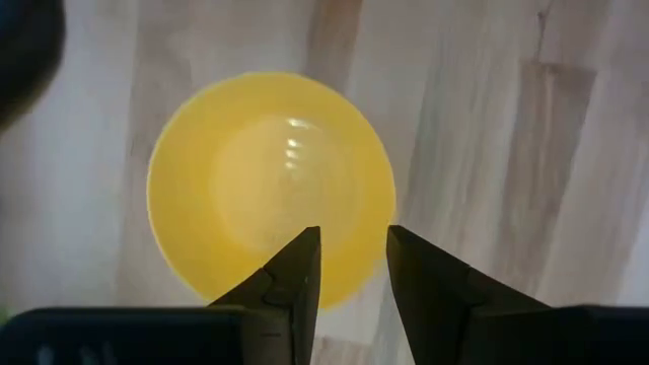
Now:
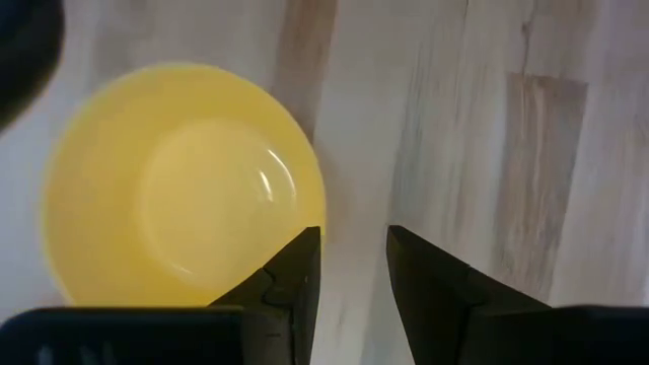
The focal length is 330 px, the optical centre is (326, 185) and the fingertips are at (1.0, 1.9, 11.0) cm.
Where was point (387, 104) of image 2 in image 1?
[409, 92]
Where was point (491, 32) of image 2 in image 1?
[509, 21]
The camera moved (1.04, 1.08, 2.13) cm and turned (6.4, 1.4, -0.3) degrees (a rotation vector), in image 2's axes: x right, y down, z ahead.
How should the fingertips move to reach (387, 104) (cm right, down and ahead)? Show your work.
In image 1: (409, 92)
Lens distortion: small
Corrected for the turn = (409, 92) rotated by (-6.4, -1.4, 0.3) degrees = (399, 132)
Shift in y = 132 - 104 = 28 px
Pixels from centre = 132 - 185 = -53 px
Depth = (focal length · move down - pixels from centre · move ahead) / shift = (330 · 1.08 - (-53) · 2.13) / 28 = (356.4 - (-112.89)) / 28 = 469.29 / 28 = 16.8 cm
Right of the camera = (x - centre x) · depth / focal length = (387 - 326) · 16.8 / 330 = 3.1 cm
Down from the camera = (y - centre y) · depth / focal length = (104 - 185) · 16.8 / 330 = -4.1 cm
From the fingertips = (right, down, depth) - fingertips = (3.1, -4.1, 16.8) - (1.0, 1.9, 11.0) = (2.1, -6.0, 5.8) cm
Would closing now pinch that exact spot? no
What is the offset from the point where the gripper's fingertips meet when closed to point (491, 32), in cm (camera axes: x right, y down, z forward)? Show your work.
In image 1: (509, 21)
Lens distortion: small
Corrected for the turn = (509, 21) rotated by (-6.4, -1.4, 0.3) degrees = (491, 67)
Shift in y = 67 - 32 = 35 px
Pixels from centre = 67 - 185 = -118 px
Depth = (focal length · move down - pixels from centre · move ahead) / shift = (330 · 1.08 - (-118) · 2.13) / 35 = (356.4 - (-251.34)) / 35 = 607.74 / 35 = 17.4 cm
Right of the camera = (x - centre x) · depth / focal length = (491 - 326) · 17.4 / 330 = 8.7 cm
Down from the camera = (y - centre y) · depth / focal length = (32 - 185) · 17.4 / 330 = -8.1 cm
From the fingertips = (right, down, depth) - fingertips = (8.7, -8.1, 17.4) - (1.0, 1.9, 11.0) = (7.7, -10.0, 6.4) cm
Would closing now pinch that exact spot? no
